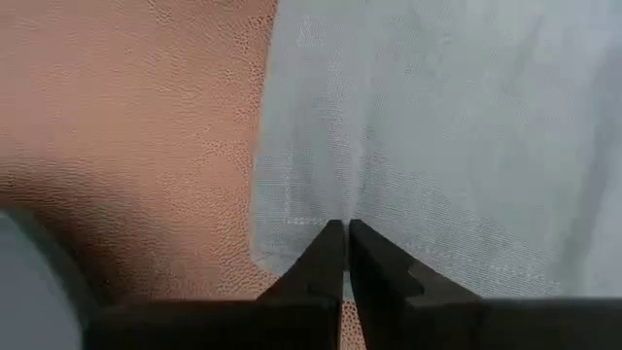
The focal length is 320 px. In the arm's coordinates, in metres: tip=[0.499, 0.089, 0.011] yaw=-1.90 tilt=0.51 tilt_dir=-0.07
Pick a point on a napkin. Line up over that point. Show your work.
Napkin: pixel (437, 126)
Going straight down, the gripper lands at: (343, 229)
Gap right in the image ≈ 0.034 m
Gap up in the image ≈ 0.037 m
Image right, in the arm's axes = (cos(yaw), sin(yaw)) = (cos(-1.90), sin(-1.90)) = (-0.323, -0.946)
Image up, in the arm's axes = (-sin(yaw), cos(yaw)) = (0.946, -0.323)
Move = gap right × image right + gap up × image up = 0.034 × (-0.323, -0.946) + 0.037 × (0.946, -0.323) = (0.024, -0.044) m
Target = tip + move = (0.499, 0.089) + (0.024, -0.044) = (0.523, 0.045) m
Distance to move = √(0.024² + (-0.044)²) = 0.050 m
Lined up before the move (within 0.02 m)? 0.050 ≥ 0.02, so no
